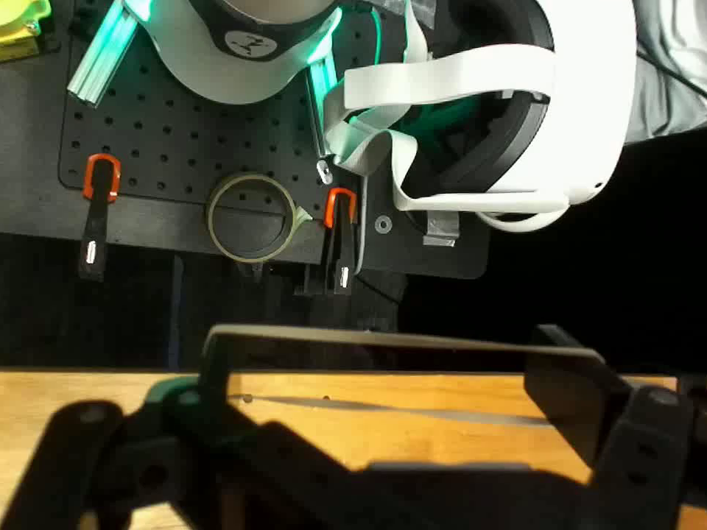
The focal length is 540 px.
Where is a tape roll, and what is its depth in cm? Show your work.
Location: (259, 255)
Edge pixels: (219, 249), (281, 186)
Span in pixels = √((281 - 219)² + (249 - 186)²) = 88 px
Physical span ≈ 8.4 cm
Distance from the camera = focal length × physical span / span in pixels = 540 × 8.4 / 88 = 51.5 cm
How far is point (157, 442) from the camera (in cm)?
10.8
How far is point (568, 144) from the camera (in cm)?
36.8
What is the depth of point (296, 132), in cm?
52.4
